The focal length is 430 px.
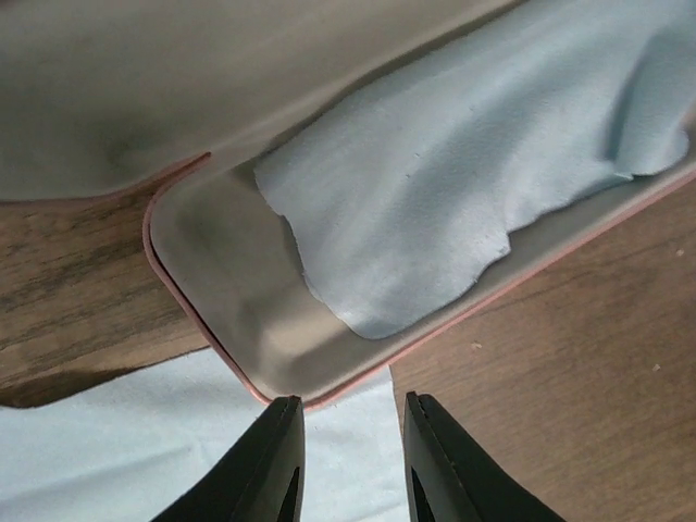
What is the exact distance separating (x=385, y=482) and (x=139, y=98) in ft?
0.463

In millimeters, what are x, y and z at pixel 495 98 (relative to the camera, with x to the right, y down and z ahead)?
(37, -43, 110)

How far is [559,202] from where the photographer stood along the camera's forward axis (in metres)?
0.126

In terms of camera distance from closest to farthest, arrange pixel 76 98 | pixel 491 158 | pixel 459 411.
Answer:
1. pixel 76 98
2. pixel 491 158
3. pixel 459 411

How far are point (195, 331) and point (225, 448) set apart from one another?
0.134 feet

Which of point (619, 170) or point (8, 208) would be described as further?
point (619, 170)

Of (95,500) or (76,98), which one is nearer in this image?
(76,98)

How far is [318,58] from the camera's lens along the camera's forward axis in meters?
0.102

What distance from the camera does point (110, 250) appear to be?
104 mm

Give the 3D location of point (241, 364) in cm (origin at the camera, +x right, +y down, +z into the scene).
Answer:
(-2.9, 2.7, 11.3)

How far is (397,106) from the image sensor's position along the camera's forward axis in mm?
108

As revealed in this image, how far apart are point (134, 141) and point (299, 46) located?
0.045 m

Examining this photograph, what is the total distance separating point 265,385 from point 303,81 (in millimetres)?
80

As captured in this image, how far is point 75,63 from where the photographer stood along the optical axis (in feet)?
0.297

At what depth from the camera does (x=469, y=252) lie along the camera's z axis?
0.392 feet

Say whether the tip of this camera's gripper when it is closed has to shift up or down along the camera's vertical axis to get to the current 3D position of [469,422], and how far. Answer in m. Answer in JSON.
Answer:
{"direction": "down", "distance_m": 0.022}

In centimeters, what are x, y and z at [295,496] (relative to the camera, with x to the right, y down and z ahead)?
(-1.1, 4.6, 8.4)

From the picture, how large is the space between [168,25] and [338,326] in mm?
87

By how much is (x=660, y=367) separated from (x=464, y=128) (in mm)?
135

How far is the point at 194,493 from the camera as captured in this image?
0.055m

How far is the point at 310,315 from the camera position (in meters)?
0.124

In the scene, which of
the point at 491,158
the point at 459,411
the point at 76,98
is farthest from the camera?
the point at 459,411

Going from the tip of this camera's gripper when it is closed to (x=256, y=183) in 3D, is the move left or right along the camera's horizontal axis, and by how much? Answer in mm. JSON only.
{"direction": "left", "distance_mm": 25}

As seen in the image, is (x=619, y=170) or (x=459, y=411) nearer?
(x=619, y=170)

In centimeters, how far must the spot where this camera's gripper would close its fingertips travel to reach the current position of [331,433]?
4.7

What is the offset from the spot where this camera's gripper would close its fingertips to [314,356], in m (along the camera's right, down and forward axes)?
(-0.012, -0.008, 0.031)

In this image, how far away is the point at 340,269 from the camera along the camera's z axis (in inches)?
4.72
